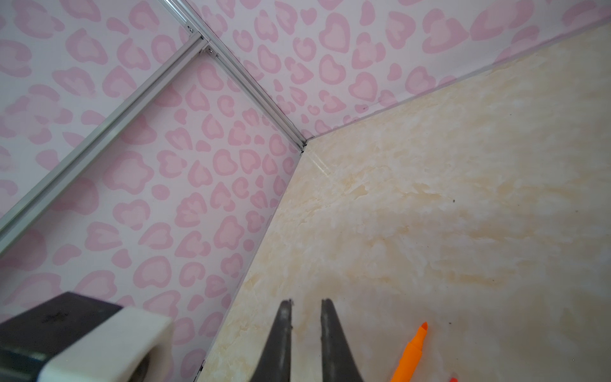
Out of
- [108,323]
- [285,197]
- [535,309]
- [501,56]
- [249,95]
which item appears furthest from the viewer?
[249,95]

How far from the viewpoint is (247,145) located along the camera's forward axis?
2.155 feet

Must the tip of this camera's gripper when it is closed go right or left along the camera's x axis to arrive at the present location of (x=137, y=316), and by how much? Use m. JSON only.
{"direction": "left", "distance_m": 0.064}

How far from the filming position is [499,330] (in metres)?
0.20

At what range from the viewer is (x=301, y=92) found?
2.035 ft

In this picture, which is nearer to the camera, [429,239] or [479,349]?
[479,349]

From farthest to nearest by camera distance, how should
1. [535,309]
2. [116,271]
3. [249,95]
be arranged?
1. [249,95]
2. [116,271]
3. [535,309]

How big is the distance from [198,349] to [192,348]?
0.02m

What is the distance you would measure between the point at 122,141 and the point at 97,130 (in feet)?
0.17

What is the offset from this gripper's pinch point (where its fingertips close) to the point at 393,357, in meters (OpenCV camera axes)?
(0.103, 0.124, 0.148)

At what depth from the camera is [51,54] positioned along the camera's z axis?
40.3cm

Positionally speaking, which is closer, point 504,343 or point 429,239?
point 504,343

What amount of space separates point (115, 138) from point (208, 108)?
227 mm

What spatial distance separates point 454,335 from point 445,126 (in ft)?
0.98

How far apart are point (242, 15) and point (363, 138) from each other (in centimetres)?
40.0

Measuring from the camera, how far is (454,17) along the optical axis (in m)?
0.37

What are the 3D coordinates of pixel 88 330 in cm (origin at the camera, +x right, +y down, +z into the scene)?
(-7.2, 4.3, 7.1)

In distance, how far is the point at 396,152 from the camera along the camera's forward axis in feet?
1.35

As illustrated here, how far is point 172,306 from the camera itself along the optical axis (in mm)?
503

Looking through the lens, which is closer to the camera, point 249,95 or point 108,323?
point 108,323

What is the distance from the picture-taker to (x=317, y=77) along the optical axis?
564 millimetres

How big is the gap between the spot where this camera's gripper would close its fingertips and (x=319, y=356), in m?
0.26

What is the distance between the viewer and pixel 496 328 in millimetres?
201

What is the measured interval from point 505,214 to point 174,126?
64.8 centimetres

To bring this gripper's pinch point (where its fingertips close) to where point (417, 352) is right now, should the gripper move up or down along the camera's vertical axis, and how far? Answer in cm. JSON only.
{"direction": "down", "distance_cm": 10.7}

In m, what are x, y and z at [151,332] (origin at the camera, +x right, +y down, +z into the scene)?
(-0.055, 0.048, 0.078)

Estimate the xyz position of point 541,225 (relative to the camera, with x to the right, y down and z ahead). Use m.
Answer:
(0.244, 0.032, 0.219)
